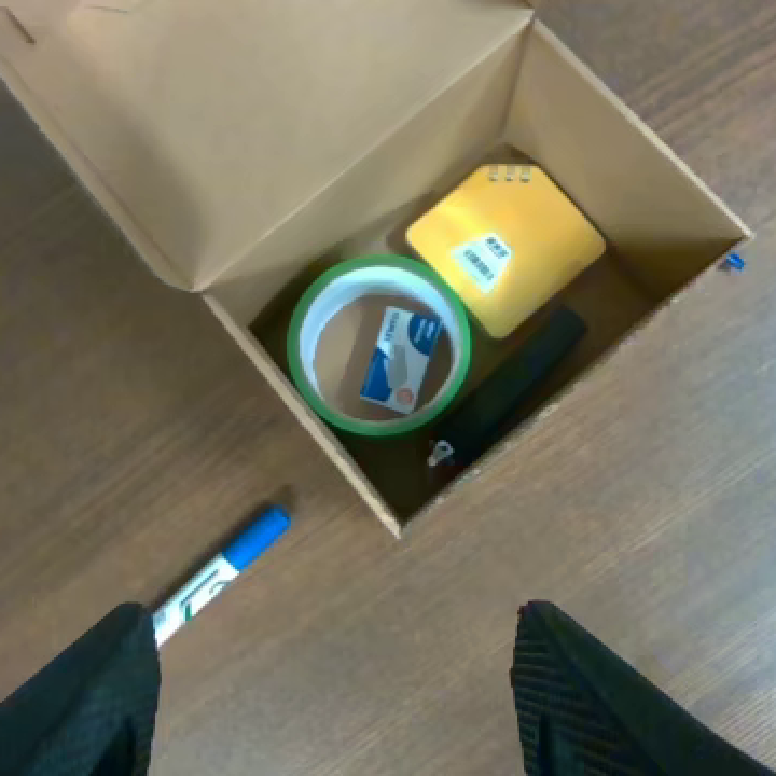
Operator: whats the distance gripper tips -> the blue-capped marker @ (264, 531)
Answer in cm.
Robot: roughly 28 cm
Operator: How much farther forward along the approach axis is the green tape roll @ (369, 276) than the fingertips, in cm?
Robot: Roughly 27 cm ahead of the tips.
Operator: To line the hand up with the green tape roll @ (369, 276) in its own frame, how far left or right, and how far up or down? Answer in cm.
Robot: The alignment correction needed for the green tape roll @ (369, 276) in the gripper's frame is 1 cm to the right and 3 cm down.
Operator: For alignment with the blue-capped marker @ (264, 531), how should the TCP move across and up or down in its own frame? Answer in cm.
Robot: Move the gripper 4 cm to the left and 16 cm down.
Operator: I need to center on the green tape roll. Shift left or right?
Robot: right
